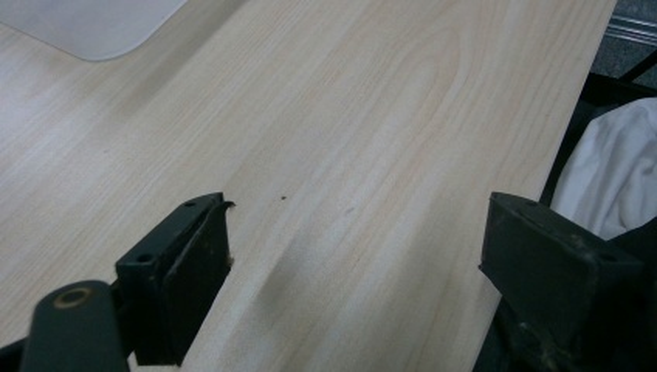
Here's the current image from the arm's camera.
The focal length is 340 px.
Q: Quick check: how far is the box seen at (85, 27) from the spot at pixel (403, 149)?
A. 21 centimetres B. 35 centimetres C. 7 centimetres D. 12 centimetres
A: A
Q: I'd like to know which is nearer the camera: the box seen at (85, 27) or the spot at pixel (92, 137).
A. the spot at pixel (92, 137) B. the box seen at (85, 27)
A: A
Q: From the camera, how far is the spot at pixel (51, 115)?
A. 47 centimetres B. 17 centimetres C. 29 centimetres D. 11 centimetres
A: B
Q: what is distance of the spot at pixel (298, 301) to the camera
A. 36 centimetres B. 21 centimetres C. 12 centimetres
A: C
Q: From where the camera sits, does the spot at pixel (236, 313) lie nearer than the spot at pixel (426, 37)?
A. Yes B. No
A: A
